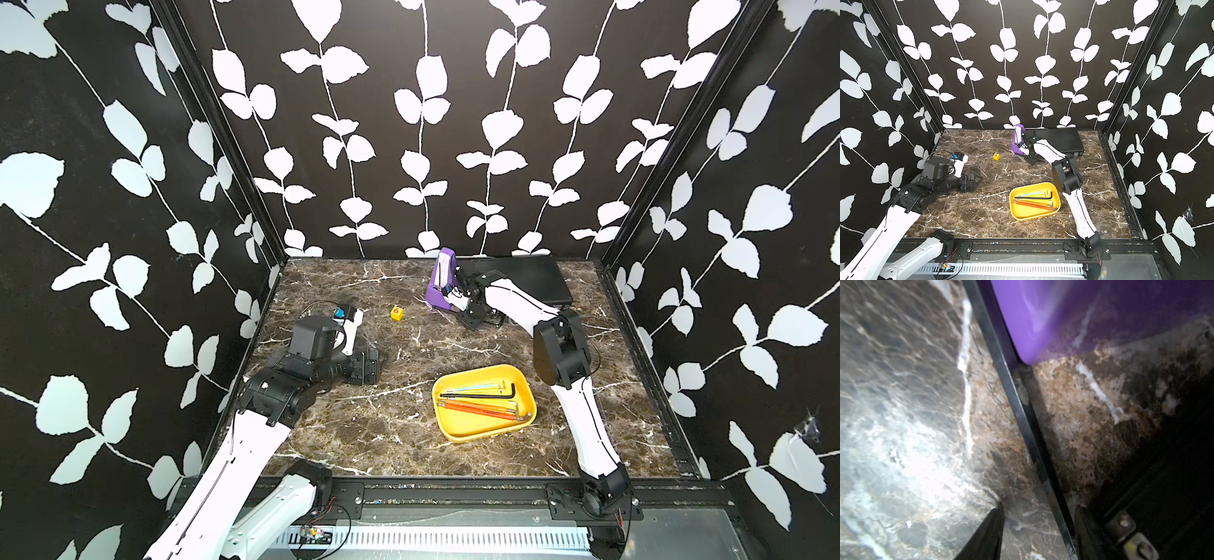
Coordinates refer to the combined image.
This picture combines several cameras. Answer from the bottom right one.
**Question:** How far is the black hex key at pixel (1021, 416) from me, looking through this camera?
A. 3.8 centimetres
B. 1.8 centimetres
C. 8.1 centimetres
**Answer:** C

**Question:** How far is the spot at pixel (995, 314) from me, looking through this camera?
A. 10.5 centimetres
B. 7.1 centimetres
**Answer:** B

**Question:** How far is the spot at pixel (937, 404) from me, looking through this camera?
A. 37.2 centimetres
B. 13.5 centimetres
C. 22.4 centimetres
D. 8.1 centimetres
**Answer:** D

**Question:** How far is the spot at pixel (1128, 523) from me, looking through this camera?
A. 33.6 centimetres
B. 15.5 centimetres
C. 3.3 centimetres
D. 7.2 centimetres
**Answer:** D

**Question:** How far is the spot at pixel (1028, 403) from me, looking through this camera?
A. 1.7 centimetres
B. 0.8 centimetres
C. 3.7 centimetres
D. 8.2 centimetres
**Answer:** D

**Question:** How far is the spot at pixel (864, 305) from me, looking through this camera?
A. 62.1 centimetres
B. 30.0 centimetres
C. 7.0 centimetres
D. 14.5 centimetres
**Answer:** C

